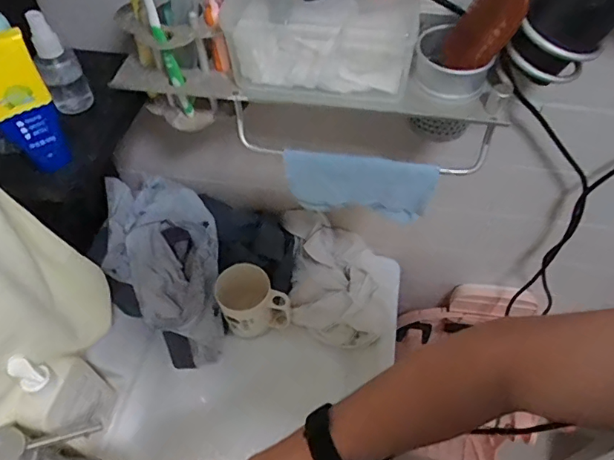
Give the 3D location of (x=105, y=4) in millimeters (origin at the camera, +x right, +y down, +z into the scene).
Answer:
(-214, -242, 521)

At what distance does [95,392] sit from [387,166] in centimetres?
47.3

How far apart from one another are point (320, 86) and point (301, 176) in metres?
0.100

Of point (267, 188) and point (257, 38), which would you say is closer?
point (257, 38)

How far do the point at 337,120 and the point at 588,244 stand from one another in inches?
16.69

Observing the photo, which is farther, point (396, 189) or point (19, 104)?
point (396, 189)

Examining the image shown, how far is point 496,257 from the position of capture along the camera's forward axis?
76.3cm

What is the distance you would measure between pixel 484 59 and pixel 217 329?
1.738 feet

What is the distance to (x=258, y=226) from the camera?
755 mm

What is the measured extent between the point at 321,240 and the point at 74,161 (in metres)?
0.368

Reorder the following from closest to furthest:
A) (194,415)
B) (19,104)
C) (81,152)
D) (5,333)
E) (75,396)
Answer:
(19,104), (5,333), (75,396), (81,152), (194,415)

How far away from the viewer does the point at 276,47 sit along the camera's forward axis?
1.623 ft

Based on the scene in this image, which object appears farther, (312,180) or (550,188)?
(550,188)

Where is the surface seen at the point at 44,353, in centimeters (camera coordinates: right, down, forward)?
(-29.6, 14.0, 55.7)

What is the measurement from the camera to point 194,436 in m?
0.795

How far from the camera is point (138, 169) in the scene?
0.755m

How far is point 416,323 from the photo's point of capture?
35.49 inches

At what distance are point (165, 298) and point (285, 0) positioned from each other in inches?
16.91

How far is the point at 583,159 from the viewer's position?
23.59 inches

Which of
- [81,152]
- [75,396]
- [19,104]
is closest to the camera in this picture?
[19,104]

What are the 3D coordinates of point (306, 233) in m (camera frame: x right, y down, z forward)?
(0.000, 0.005, 0.759)

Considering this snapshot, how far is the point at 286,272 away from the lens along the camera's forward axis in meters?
0.757

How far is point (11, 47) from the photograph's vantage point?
1.272ft
